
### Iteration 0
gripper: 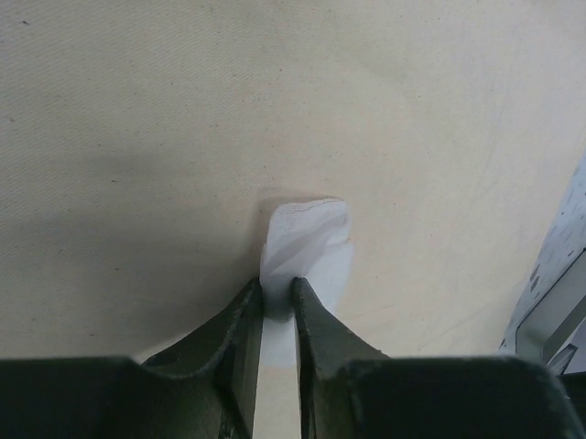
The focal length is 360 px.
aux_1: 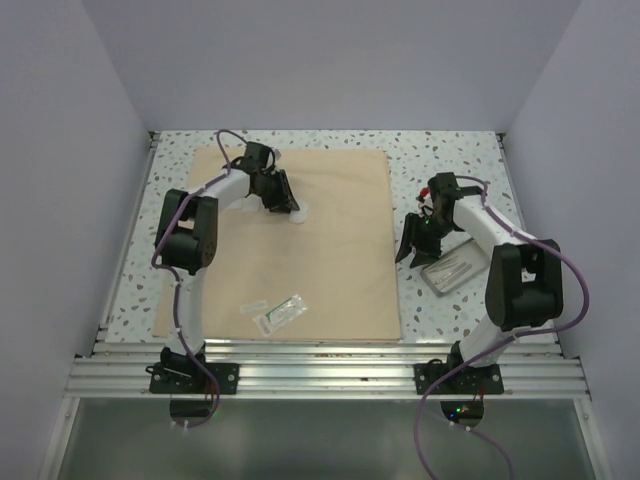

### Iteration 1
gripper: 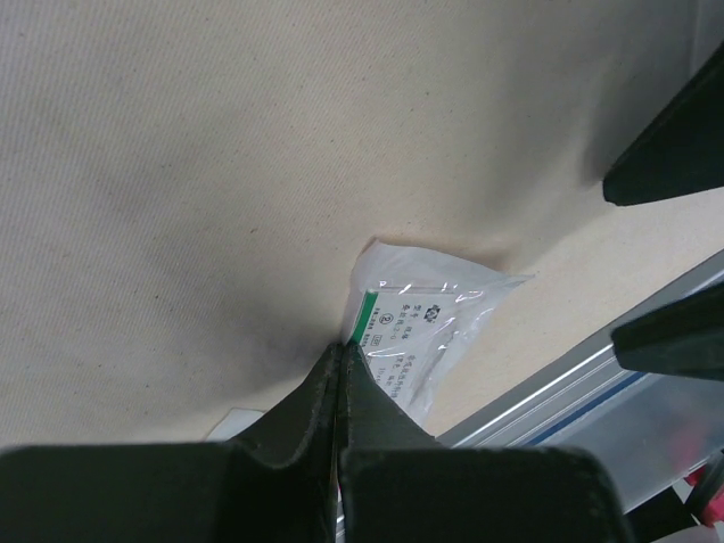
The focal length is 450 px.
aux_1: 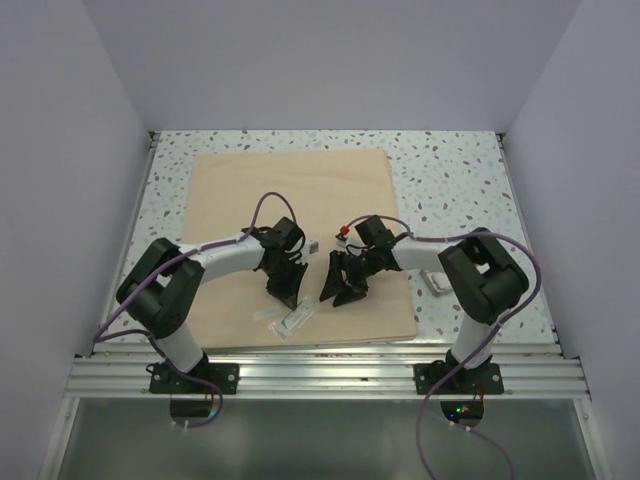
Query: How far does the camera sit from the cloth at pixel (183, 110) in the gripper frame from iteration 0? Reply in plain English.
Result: I'd estimate 10.1 cm.
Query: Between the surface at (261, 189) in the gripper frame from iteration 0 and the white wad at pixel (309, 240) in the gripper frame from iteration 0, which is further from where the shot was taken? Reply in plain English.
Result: The white wad at pixel (309, 240) in the gripper frame from iteration 0.
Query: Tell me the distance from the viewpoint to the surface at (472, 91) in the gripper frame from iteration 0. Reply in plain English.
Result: Its depth is about 17.1 cm.
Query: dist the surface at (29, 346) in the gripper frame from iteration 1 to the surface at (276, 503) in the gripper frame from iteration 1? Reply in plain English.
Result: Around 9.0 cm.
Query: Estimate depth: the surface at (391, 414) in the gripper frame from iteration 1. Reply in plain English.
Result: Approximately 8.7 cm.
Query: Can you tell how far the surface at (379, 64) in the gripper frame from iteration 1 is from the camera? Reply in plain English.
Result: Around 9.2 cm.
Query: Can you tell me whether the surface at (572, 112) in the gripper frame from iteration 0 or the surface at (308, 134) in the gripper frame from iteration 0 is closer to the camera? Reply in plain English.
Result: The surface at (308, 134) in the gripper frame from iteration 0, by the look of it.
